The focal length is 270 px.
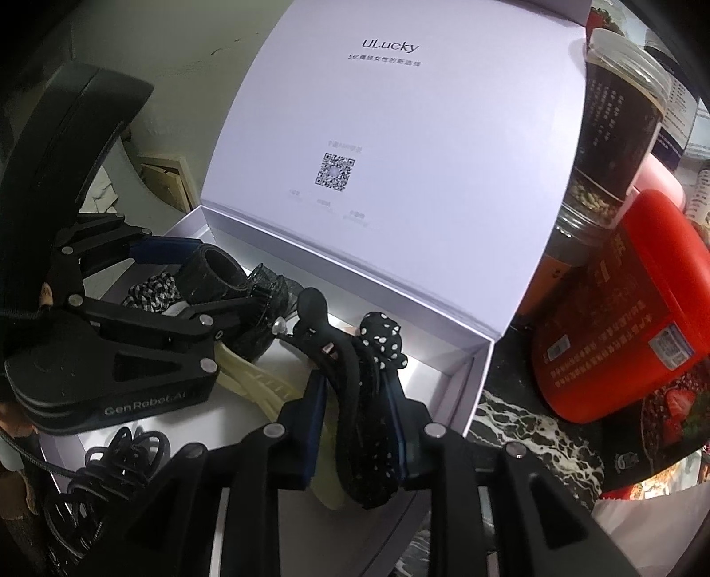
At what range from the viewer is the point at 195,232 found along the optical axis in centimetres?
19.7

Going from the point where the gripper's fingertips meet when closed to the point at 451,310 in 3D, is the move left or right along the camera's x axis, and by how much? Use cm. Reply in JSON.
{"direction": "right", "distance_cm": 4.4}

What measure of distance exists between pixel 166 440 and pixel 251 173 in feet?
0.57

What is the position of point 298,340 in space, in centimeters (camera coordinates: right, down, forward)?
(-2.6, 1.6, 13.2)

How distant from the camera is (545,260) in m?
0.13

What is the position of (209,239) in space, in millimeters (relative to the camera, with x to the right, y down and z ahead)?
(-119, -56, 201)

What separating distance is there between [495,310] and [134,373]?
0.15 metres

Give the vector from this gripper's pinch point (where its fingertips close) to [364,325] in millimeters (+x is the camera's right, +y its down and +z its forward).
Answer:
(6, -27, 18)

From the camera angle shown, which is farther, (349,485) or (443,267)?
(443,267)

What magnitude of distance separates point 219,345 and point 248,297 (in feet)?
0.11

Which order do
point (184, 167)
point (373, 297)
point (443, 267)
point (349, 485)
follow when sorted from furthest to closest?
point (184, 167) > point (373, 297) > point (443, 267) > point (349, 485)

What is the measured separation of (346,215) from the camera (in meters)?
0.13

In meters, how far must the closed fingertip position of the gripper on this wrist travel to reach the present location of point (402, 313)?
0.04

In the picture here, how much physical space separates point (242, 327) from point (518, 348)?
7.31 inches

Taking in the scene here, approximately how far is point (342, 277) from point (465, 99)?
0.11 metres

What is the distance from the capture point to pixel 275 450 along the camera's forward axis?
0.223ft

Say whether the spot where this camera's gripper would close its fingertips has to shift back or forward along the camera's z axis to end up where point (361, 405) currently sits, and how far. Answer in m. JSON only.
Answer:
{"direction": "back", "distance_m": 0.022}

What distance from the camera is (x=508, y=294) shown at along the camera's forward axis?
10.5 cm

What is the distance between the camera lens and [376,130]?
0.11 meters

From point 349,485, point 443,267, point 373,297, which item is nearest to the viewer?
point 349,485

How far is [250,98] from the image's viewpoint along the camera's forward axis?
13.4 cm

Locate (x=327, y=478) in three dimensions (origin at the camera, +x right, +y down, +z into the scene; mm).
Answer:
(-11, 73, 99)

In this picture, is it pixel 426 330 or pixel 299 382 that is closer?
pixel 426 330

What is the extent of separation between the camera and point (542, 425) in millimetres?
139

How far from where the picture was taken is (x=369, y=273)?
0.13 meters

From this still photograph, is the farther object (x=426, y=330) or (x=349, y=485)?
(x=426, y=330)

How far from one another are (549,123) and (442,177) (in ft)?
0.20
